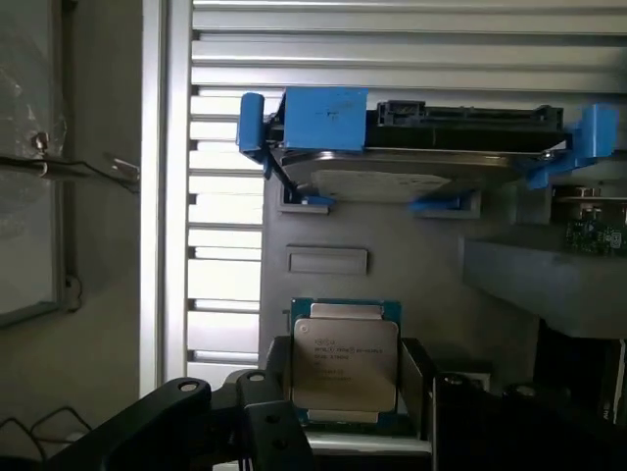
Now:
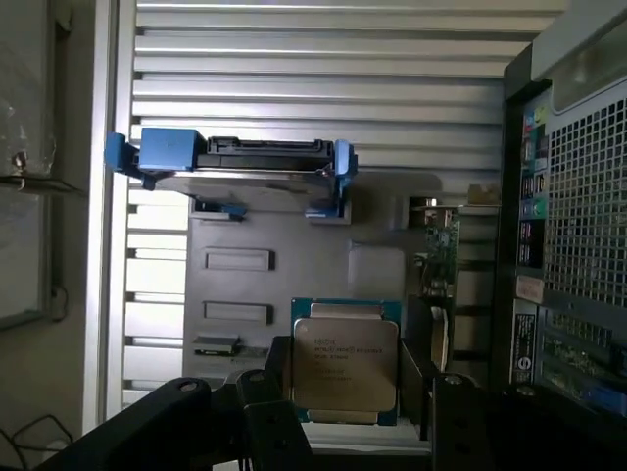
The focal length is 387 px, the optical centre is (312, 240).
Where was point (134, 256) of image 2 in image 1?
[194, 256]
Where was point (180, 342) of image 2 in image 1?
[253, 357]
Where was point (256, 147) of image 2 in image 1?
[452, 117]
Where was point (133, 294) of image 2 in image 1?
[194, 301]
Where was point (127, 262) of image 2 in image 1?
[188, 263]
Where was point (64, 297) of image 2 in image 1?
[78, 287]
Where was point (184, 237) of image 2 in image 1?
[259, 233]
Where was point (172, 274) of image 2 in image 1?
[243, 277]
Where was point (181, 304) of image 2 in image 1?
[254, 313]
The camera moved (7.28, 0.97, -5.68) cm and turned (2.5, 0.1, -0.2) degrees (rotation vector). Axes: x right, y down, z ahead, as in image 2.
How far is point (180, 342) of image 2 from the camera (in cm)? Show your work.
Match in image 1: (253, 357)
Lens distortion: small
Without the rotation = (253, 357) rotated by (-2.5, -0.1, 0.2) degrees = (251, 376)
Shift in x = 251 - 180 = 71 px
Pixels from centre = 251 - 312 = -61 px
Depth = (focal length × move right - pixels from centre × move ahead) / shift = (387 × 7.28 - (-61) × (-5.68)) / 71 = (2817.36 - 346.48) / 71 = 2470.88 / 71 = 34.8 cm
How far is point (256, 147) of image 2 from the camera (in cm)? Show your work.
Match in image 1: (452, 117)
Lens distortion: small
Without the rotation = (452, 117) rotated by (-2.5, -0.1, 0.2) degrees = (450, 136)
Shift in x = 450 - 256 = 194 px
Pixels from centre = 450 - 312 = 138 px
Depth = (focal length × move right - pixels from centre × move ahead) / shift = (387 × 7.28 - 138 × (-5.68)) / 194 = (2817.36 - (-783.84)) / 194 = 3601.2 / 194 = 18.6 cm
